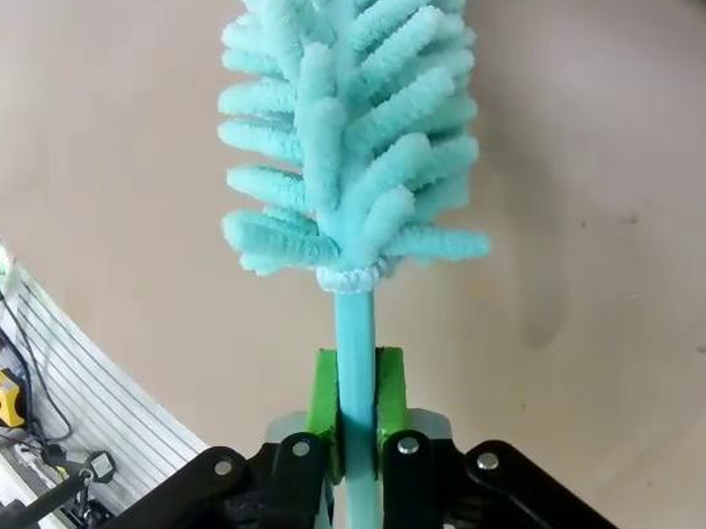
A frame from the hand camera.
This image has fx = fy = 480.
Is the distance from the camera to the duster at <349, 100> greater than the distance to pixel <547, 29>?
Answer:
No
Is the distance from the camera to pixel <627, 382> greater than the distance to pixel <336, 122>?
Answer:
Yes
Is the distance from the camera to pixel <352, 488> greater than the distance to pixel <17, 78>?
Answer:
No
Is the distance from the camera to pixel <309, 51> greater than the distance to pixel <299, 401>?
Answer:
No
Please determine how far apart the duster at <349, 100> and pixel <309, 51> are. I need it in centimetres. Just the number.
Answer:
1.4
distance from pixel <627, 382> to pixel <547, 29>? I need it in centimetres. Just the number.
Answer:
18.0
Using depth, how far is pixel <17, 78> from pixel <299, 401>? I need it in centimetres. Just the number.
Answer:
38.2
how far is pixel <336, 122> from pixel <352, 488> in real life
I need it in centimetres. Just the number.
Answer:
9.5
